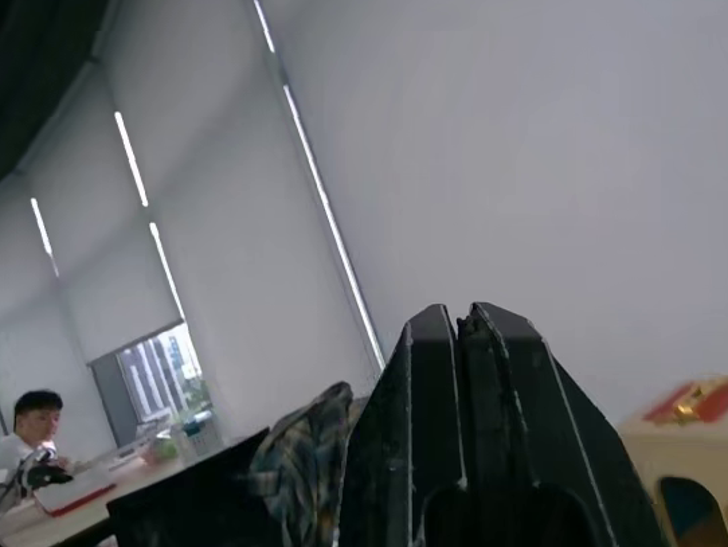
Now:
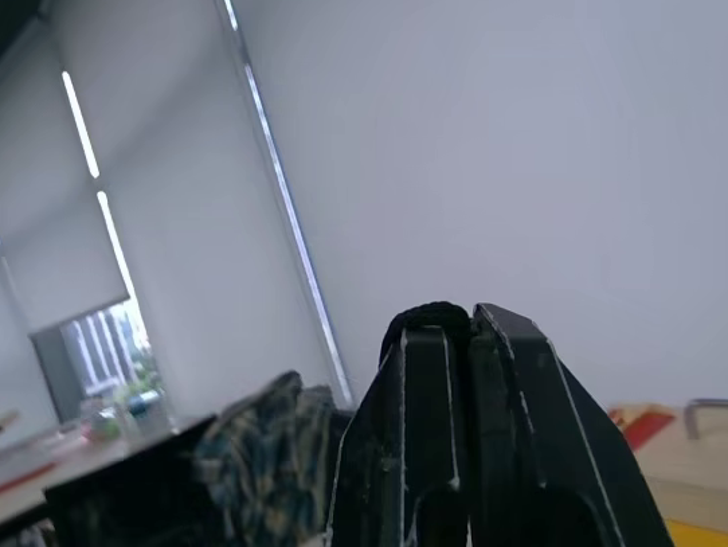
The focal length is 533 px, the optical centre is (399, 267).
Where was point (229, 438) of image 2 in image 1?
[282, 450]
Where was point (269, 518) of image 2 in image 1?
[325, 529]
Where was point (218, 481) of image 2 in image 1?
[274, 494]
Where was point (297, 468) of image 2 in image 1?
hidden
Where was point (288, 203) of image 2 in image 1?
[331, 216]
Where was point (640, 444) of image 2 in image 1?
[720, 412]
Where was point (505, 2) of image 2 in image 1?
out of view
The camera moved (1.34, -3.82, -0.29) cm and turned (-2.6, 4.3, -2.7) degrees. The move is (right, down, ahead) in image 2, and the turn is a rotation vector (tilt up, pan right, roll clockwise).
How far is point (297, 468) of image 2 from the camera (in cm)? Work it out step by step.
Same point in image 1: hidden, so can't triangulate
Estimated depth ≈ 108.9 cm
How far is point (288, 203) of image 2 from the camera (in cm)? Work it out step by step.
Same point in image 1: (331, 216)
Lens distortion: small
Corrected for the turn = (331, 216) rotated by (2.6, -4.3, 2.7) degrees = (293, 187)
Parallax in y = 187 - 203 = -16 px
Pixels from centre = 187 - 267 = -80 px
Depth = (focal length · move down - pixels from centre · move ahead) / parallax = (533 · (-3.82) - (-80) · (-0.29)) / (-16) = (-2036.06 - 23.2) / (-16) = -2059.26 / (-16) = 128.7 cm
